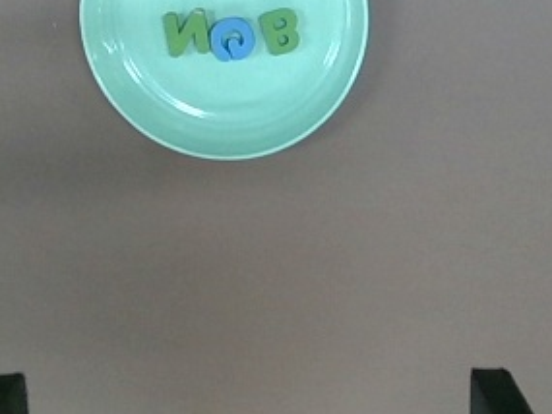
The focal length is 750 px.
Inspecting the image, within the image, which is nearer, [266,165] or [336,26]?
[336,26]

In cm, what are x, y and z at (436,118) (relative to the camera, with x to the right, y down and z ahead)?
(11.8, -6.5, 54.6)

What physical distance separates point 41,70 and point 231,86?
0.463 ft

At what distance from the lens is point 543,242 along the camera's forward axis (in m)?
0.576

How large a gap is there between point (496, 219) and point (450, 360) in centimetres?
12.5

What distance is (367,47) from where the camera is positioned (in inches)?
20.84

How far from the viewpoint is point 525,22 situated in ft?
1.695

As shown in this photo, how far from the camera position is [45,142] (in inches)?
22.39

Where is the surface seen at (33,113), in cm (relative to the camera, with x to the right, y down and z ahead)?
(-18.1, -7.1, 56.1)

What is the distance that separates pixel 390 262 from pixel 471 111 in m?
0.133

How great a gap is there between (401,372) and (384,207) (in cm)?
14.3

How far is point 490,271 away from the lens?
0.588m

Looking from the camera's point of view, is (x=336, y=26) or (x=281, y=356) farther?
(x=281, y=356)

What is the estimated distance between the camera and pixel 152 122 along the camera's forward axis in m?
0.538

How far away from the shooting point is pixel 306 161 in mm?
563

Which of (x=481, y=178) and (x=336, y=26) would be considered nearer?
(x=336, y=26)

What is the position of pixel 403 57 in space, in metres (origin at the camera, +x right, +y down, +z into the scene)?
(0.092, -0.109, 0.530)

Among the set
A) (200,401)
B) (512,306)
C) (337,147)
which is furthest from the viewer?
(200,401)

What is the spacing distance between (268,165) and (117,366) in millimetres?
214

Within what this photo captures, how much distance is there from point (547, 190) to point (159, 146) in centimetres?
29.3

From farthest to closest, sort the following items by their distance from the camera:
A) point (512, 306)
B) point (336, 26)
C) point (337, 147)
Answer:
point (512, 306), point (337, 147), point (336, 26)

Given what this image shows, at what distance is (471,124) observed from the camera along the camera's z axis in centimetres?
54.6

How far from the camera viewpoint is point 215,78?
21.20 inches
